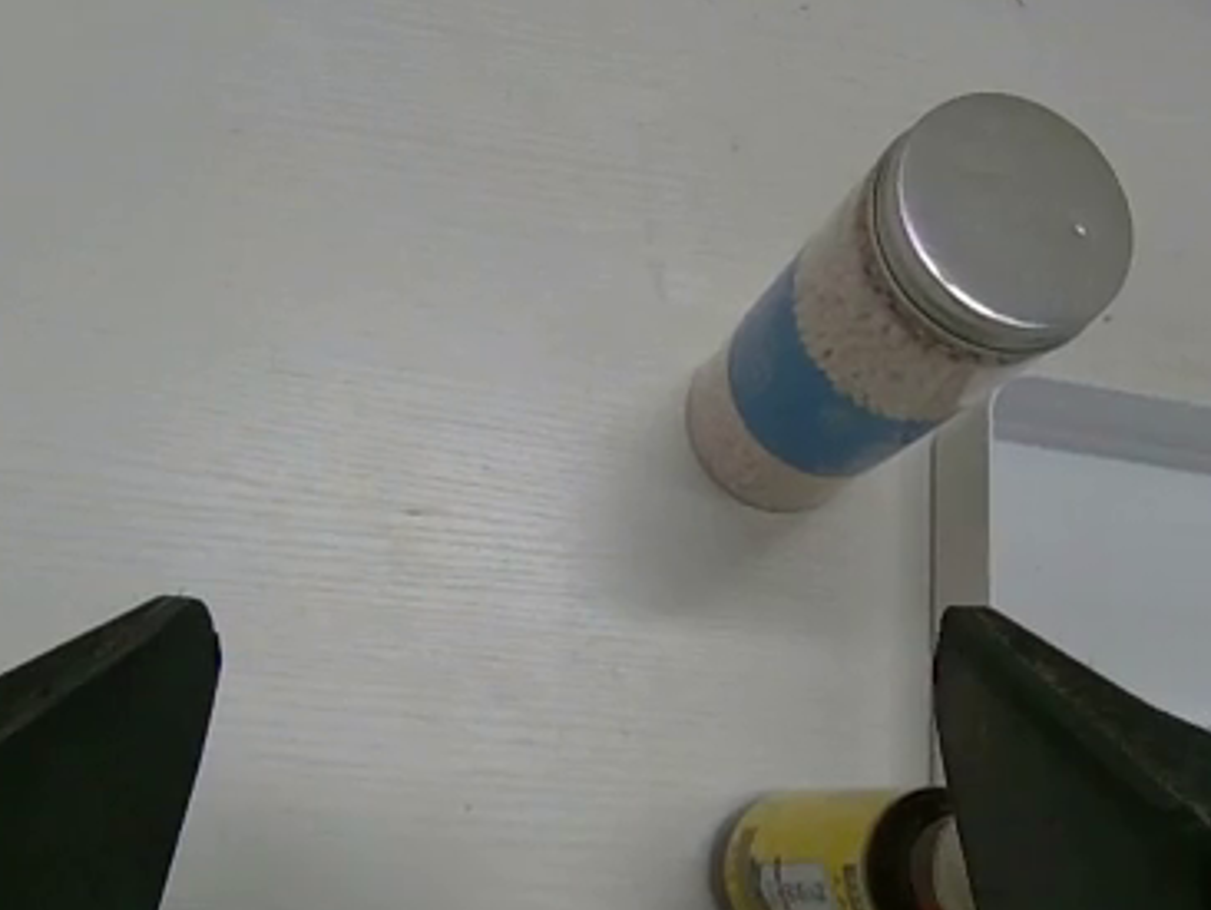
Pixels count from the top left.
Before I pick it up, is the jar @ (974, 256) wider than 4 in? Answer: No
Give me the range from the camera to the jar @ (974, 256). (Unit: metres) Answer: 0.275 m
